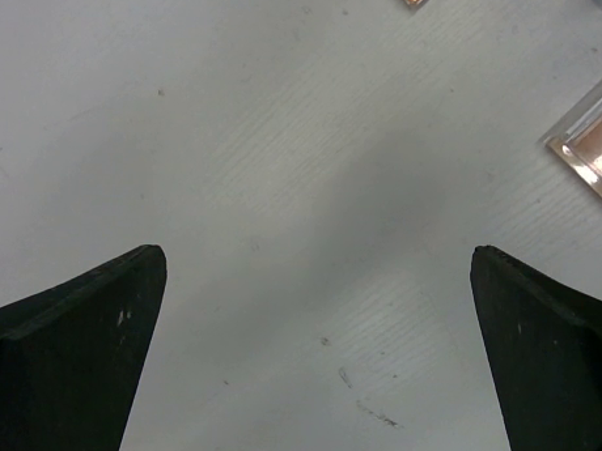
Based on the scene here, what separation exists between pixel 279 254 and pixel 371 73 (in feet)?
0.331

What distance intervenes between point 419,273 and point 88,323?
0.575ft

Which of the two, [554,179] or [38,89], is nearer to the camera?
[554,179]

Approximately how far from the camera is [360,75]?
0.784 feet

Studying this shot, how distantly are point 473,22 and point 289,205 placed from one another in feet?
0.403

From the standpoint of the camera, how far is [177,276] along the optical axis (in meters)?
0.281

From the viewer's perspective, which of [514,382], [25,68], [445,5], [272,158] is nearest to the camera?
[514,382]

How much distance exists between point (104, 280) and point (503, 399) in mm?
98

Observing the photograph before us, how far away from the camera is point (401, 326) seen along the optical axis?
25.9 centimetres

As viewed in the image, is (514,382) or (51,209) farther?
(51,209)

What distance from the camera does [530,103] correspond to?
22.5 cm

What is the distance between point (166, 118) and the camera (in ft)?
0.868

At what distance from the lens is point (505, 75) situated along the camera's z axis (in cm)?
22.5

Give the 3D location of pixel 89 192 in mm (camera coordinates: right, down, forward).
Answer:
(-114, -18, 283)

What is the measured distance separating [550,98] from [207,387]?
231 mm

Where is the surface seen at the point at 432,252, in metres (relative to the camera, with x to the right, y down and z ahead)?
(0.065, 0.013, 0.248)

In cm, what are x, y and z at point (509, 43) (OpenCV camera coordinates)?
(9.5, -8.2, 22.2)

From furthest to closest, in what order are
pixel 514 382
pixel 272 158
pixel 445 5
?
pixel 272 158
pixel 445 5
pixel 514 382

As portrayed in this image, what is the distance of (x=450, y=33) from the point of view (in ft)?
0.743

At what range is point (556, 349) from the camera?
92mm

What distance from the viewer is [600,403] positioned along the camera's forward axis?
77 millimetres

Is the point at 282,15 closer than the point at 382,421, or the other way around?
the point at 282,15

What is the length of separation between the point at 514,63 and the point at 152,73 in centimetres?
17.7
